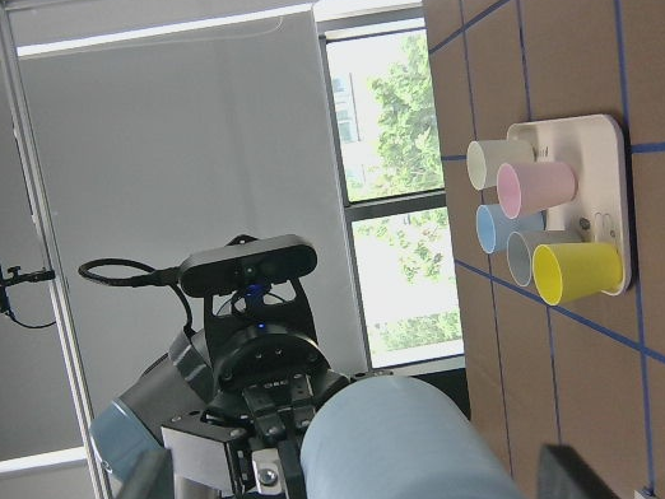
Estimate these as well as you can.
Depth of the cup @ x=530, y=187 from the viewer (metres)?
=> 0.770 metres
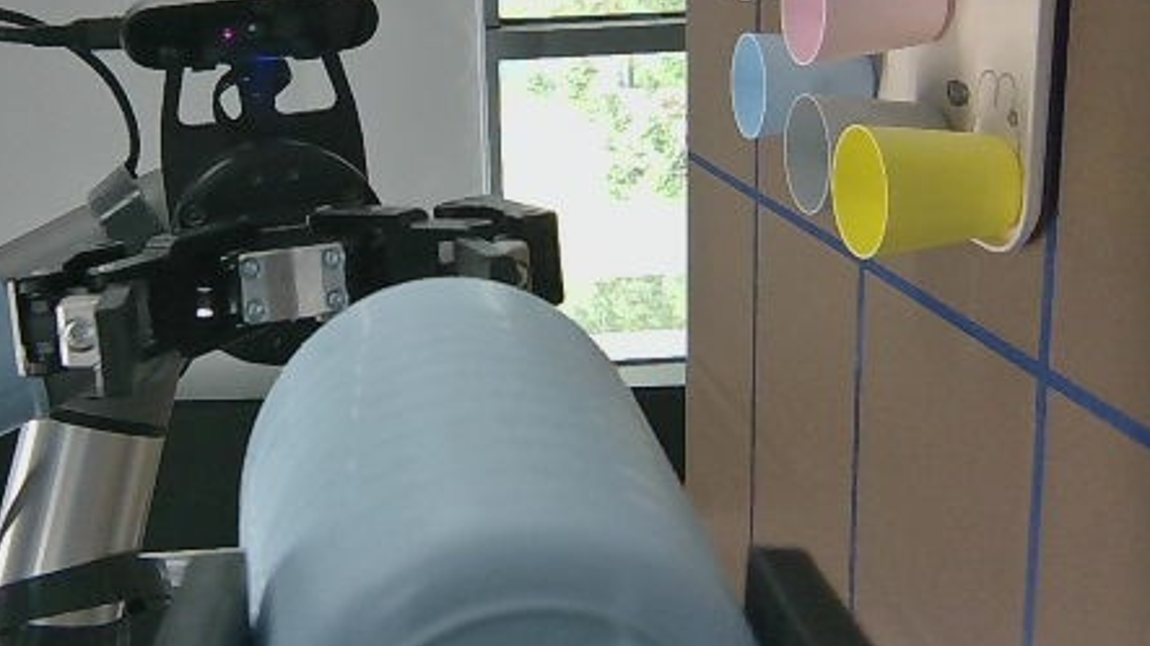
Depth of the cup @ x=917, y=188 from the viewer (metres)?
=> 0.649 metres
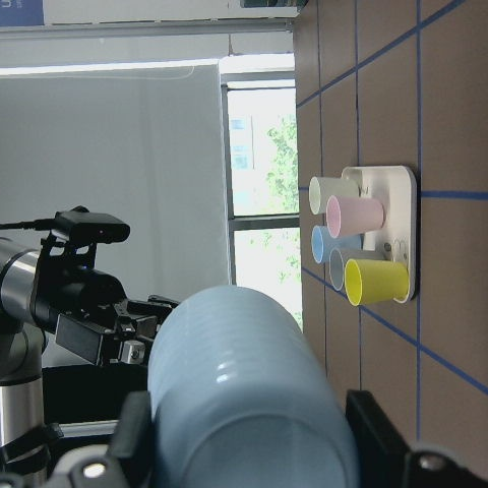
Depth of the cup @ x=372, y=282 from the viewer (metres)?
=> 0.733 metres
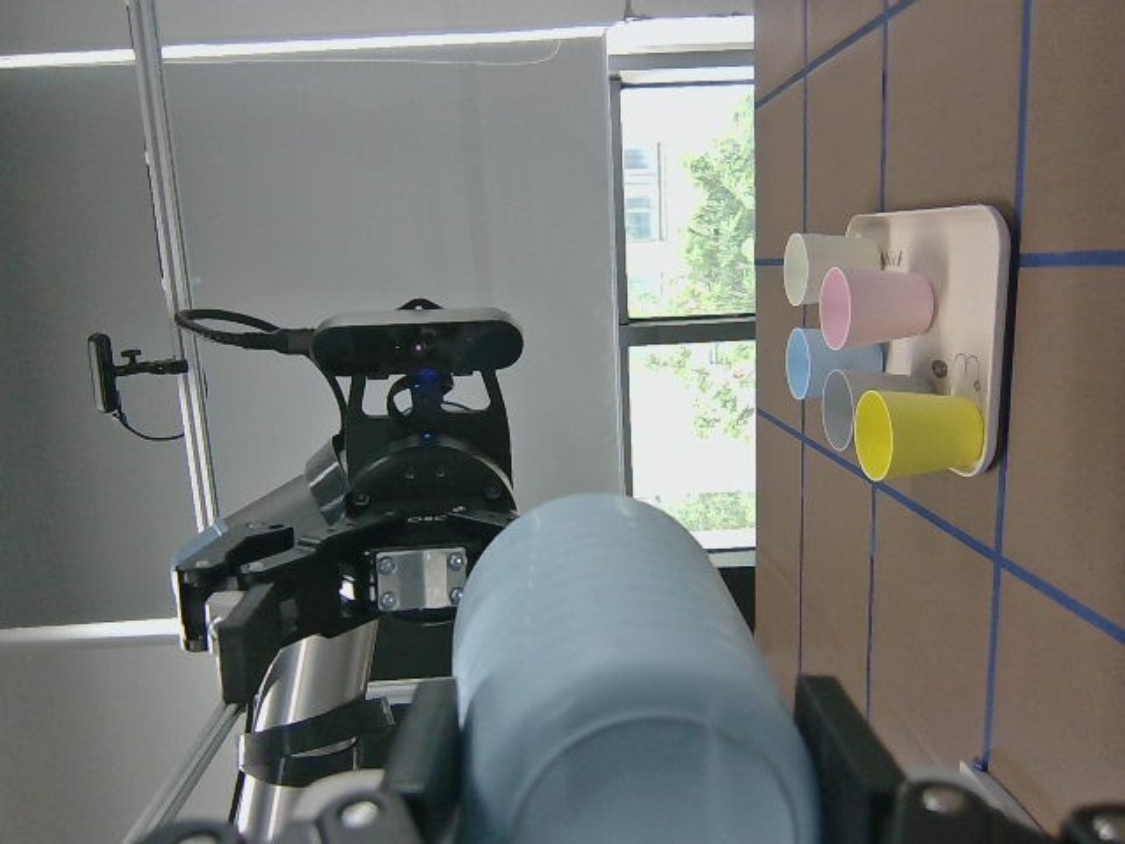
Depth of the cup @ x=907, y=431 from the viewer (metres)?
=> 0.648 metres
